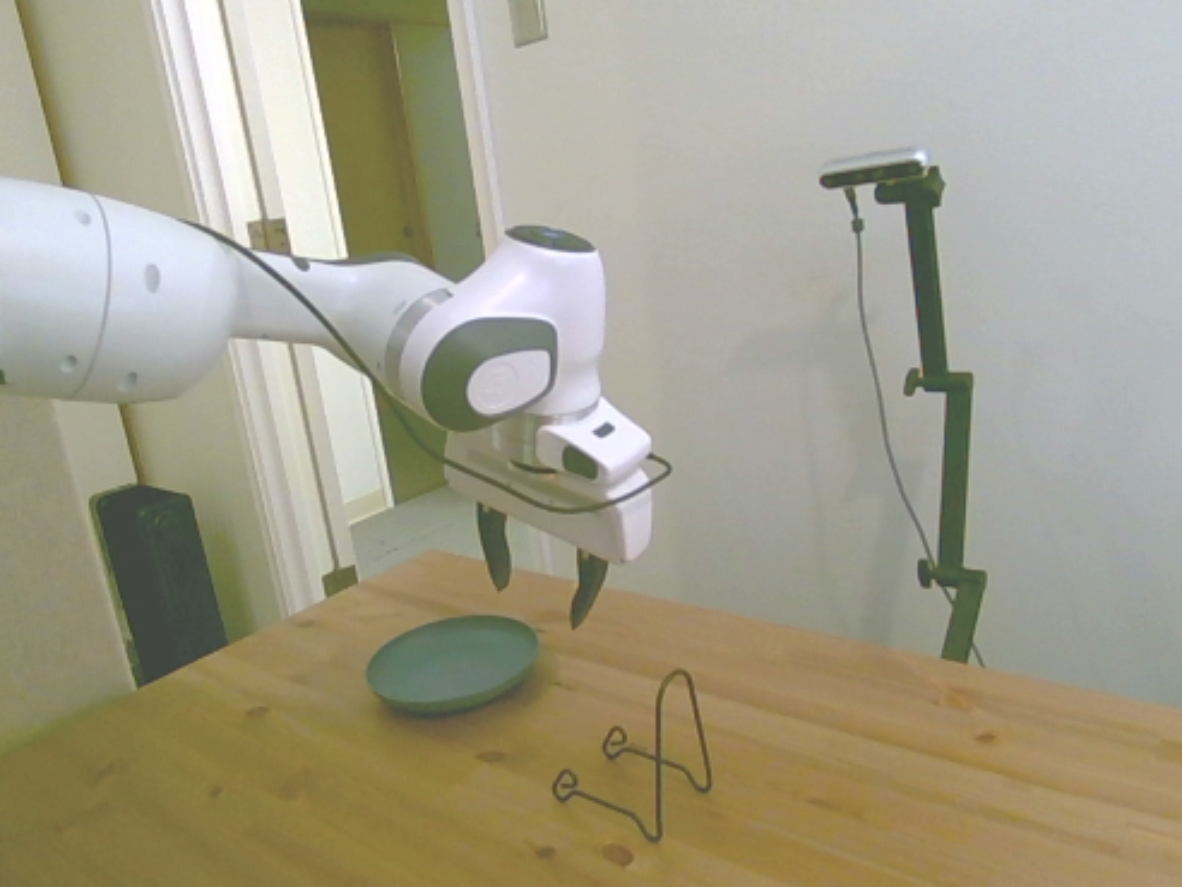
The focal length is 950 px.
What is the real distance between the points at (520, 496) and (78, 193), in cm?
42.2
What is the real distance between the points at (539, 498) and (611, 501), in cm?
8.2
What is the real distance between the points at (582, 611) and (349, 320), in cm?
32.4
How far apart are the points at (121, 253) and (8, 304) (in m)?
0.056
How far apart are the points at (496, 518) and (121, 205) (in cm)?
43.9
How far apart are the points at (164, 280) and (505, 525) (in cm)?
43.4
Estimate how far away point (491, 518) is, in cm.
84.6
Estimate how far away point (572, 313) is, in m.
0.685
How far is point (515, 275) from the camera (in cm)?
65.9
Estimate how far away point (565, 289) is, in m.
0.674
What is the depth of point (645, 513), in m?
0.753
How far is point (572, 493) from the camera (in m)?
0.767
